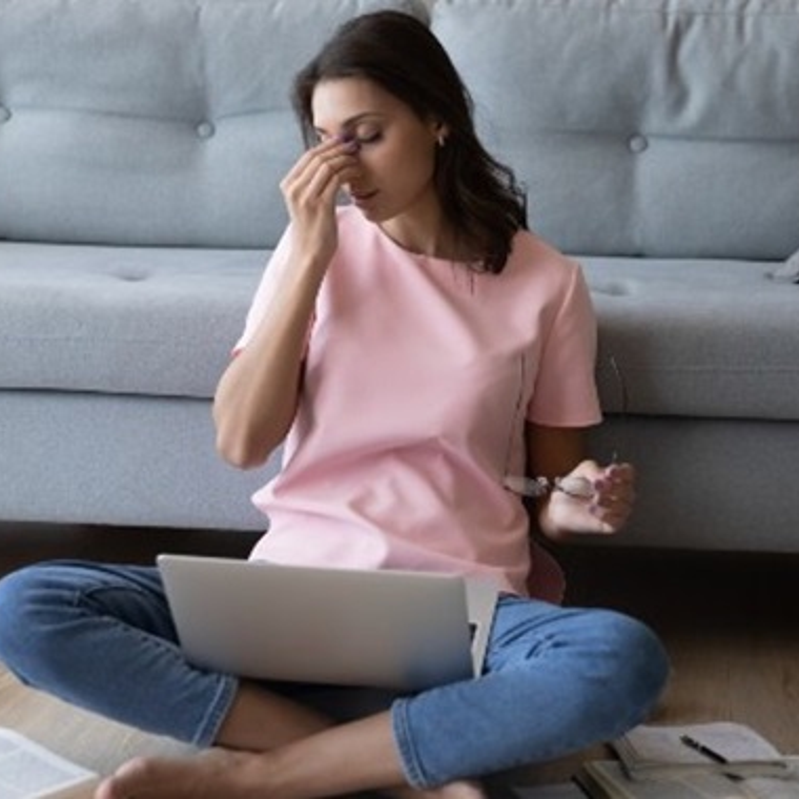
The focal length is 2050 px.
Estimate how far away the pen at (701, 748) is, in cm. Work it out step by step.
Edges: (681, 735), (728, 764)
Actual span parallel to the image plane ≈ 5.9 cm
Apparent span = √((728 - 681)² + (764 - 735)²) = 55 px
Depth = focal length × actual span / apparent span = 2050 × 5.9 / 55 = 219.9 cm
